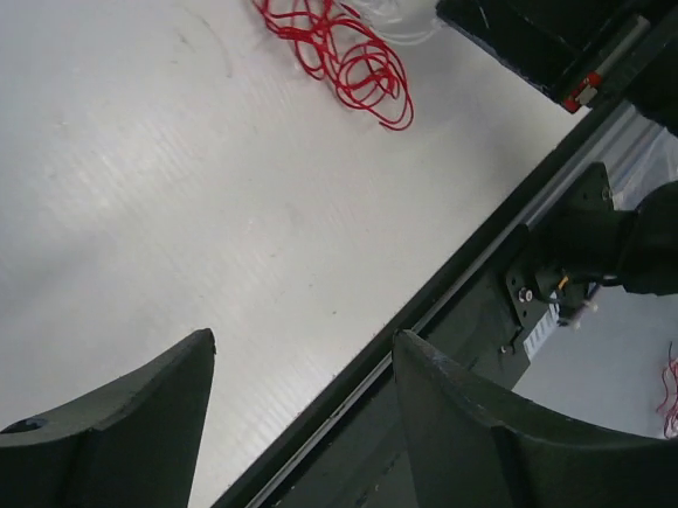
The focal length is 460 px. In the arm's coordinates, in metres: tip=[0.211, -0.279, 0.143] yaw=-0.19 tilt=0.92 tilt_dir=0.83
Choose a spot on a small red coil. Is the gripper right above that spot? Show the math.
Small red coil: at (365, 72)
Where the gripper would land: (172, 290)
Gap right in the picture: about 0.136 m
Gap up in the picture: about 0.137 m
Picture right, in the arm's axes = (cos(yaw), sin(yaw)) = (cos(-0.19), sin(-0.19)) = (0.982, -0.189)
Picture up, in the arm's axes = (-sin(yaw), cos(yaw)) = (0.189, 0.982)
Move = gap right * picture right + gap up * picture up = 0.136 * (0.982, -0.189) + 0.137 * (0.189, 0.982) = (0.159, 0.109) m
Goal = tip + move = (0.211, -0.279) + (0.159, 0.109) = (0.370, -0.170) m
Distance to move = sqrt(0.159^2 + 0.109^2) = 0.193 m
Lined up (within 0.02 m)? 0.193 >= 0.02, so no
